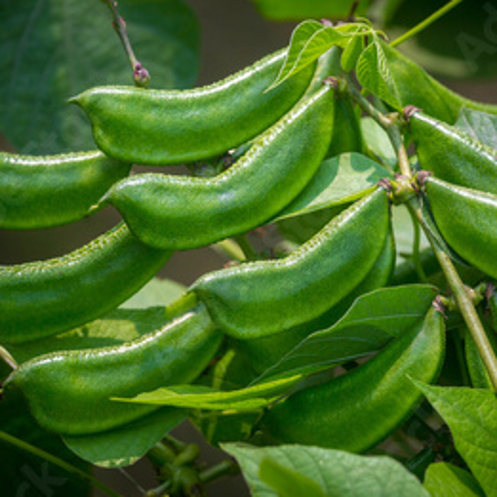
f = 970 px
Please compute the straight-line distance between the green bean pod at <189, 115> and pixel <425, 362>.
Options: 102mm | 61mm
102mm
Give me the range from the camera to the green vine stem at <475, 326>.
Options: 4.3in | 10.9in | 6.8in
10.9in
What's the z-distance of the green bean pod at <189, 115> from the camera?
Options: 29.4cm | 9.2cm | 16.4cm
29.4cm
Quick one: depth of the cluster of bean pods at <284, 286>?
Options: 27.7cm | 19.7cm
27.7cm
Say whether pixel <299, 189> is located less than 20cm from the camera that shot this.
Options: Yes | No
No
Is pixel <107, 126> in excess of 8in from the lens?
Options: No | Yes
Yes
